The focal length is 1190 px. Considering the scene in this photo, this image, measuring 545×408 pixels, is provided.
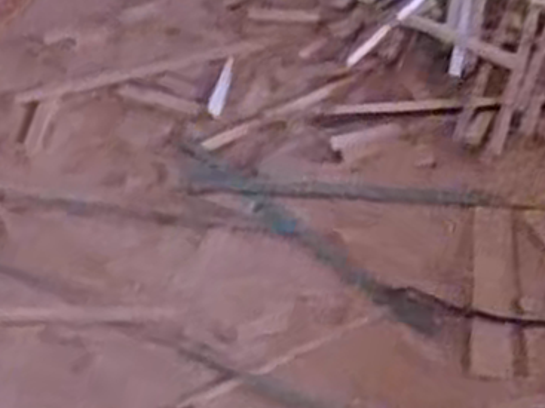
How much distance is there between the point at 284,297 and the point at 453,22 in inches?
21.20

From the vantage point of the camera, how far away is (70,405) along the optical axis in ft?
5.243

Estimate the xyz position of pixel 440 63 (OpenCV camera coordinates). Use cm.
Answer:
(26.0, -21.9, 185.4)

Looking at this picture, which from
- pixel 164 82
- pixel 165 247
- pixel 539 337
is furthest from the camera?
pixel 164 82

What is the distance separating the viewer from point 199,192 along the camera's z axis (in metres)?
1.788

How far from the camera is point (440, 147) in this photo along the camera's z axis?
5.836 feet

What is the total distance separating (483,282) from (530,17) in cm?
47.5

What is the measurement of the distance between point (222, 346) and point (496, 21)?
0.686 metres

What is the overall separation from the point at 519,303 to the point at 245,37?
0.641m

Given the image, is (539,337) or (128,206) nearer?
(539,337)

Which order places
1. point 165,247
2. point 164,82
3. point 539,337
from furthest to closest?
point 164,82 → point 165,247 → point 539,337

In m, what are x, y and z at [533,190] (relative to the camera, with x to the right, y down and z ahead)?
(0.380, -0.021, 1.716)

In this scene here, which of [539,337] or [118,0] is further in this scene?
[118,0]

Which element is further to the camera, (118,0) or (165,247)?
(118,0)

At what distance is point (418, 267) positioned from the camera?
167.9 centimetres

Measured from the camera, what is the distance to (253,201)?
5.806 feet

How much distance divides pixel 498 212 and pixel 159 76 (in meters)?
0.581

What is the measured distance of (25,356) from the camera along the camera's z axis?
5.439ft

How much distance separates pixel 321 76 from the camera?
1878mm

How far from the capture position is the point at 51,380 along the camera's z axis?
1.630m

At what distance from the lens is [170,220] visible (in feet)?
5.806

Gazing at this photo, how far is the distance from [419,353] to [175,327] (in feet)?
1.100

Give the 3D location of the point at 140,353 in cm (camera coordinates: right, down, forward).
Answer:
(-17.8, 20.3, 163.7)
